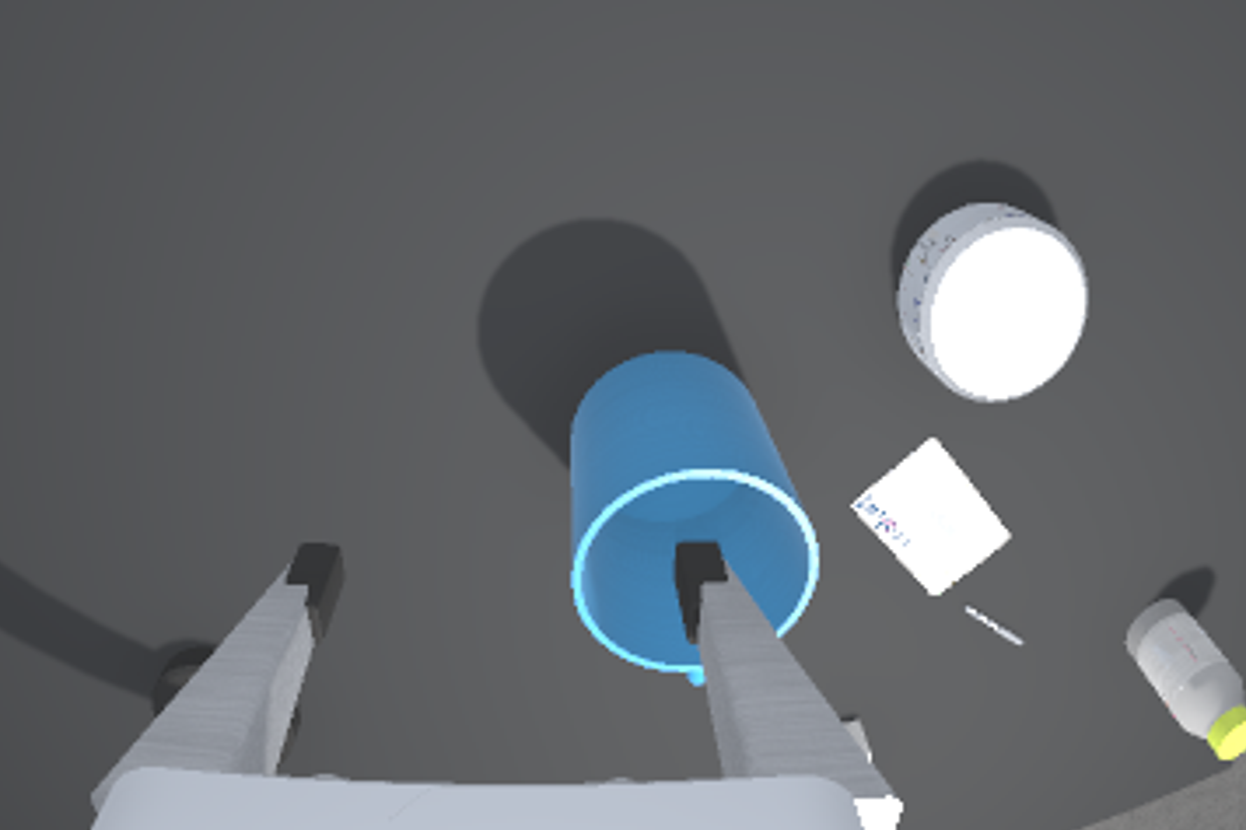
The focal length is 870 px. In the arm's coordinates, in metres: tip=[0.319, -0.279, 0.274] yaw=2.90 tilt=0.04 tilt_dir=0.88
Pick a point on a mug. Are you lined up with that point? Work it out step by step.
Mug: at (656, 443)
Spot straight below the gripper: (537, 273)
Offset right in the image ~ 0.044 m
Offset up in the image ~ -0.038 m
Image right, in the arm's axes = (cos(yaw), sin(yaw)) = (cos(2.90), sin(2.90)) = (-0.971, 0.239)
Image up, in the arm's axes = (-sin(yaw), cos(yaw)) = (-0.239, -0.971)
Move = offset right * image right + offset up * image up = 0.044 * (-0.971, 0.239) + (-0.038) * (-0.239, -0.971) = (-0.034, 0.047) m
New position = tip + move = (0.319, -0.279) + (-0.034, 0.047) = (0.285, -0.232) m
Length of the move = sqrt((-0.034)**2 + 0.047**2) = 0.058 m
Lined up (within 0.02 m)? 0.058 >= 0.02, so no
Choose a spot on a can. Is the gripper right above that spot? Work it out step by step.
Can: at (992, 302)
Spot straight below the gripper: (537, 273)
Offset right in the image ~ 0.192 m
Offset up in the image ~ 0.001 m
Image right, in the arm's axes = (cos(yaw), sin(yaw)) = (cos(2.90), sin(2.90)) = (-0.971, 0.239)
Image up, in the arm's axes = (-sin(yaw), cos(yaw)) = (-0.239, -0.971)
Move = offset right * image right + offset up * image up = 0.192 * (-0.971, 0.239) + 0.001 * (-0.239, -0.971) = (-0.187, 0.045) m
New position = tip + move = (0.319, -0.279) + (-0.187, 0.045) = (0.132, -0.234) m
Length of the move = sqrt((-0.187)**2 + 0.045**2) = 0.192 m
Lined up (within 0.02 m)? 0.192 >= 0.02, so no
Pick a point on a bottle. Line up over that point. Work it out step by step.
Bottle: at (1191, 677)
Spot straight below the gripper: (537, 273)
Offset right in the image ~ 0.371 m
Offset up in the image ~ -0.203 m
Image right, in the arm's axes = (cos(yaw), sin(yaw)) = (cos(2.90), sin(2.90)) = (-0.971, 0.239)
Image up, in the arm's axes = (-sin(yaw), cos(yaw)) = (-0.239, -0.971)
Move = offset right * image right + offset up * image up = 0.371 * (-0.971, 0.239) + (-0.203) * (-0.239, -0.971) = (-0.312, 0.286) m
New position = tip + move = (0.319, -0.279) + (-0.312, 0.286) = (0.007, 0.007) m
Length of the move = sqrt((-0.312)**2 + 0.286**2) = 0.423 m
Already lined up (within 0.02 m)? 0.423 >= 0.02, so no
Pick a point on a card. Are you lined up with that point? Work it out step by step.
Card: at (932, 516)
Spot straight below the gripper: (537, 273)
Offset right in the image ~ 0.201 m
Offset up in the image ~ -0.125 m
Image right, in the arm's axes = (cos(yaw), sin(yaw)) = (cos(2.90), sin(2.90)) = (-0.971, 0.239)
Image up, in the arm's axes = (-sin(yaw), cos(yaw)) = (-0.239, -0.971)
Move = offset right * image right + offset up * image up = 0.201 * (-0.971, 0.239) + (-0.125) * (-0.239, -0.971) = (-0.165, 0.169) m
New position = tip + move = (0.319, -0.279) + (-0.165, 0.169) = (0.154, -0.110) m
Length of the move = sqrt((-0.165)**2 + 0.169**2) = 0.236 m
Lined up (within 0.02 m)? 0.236 >= 0.02, so no
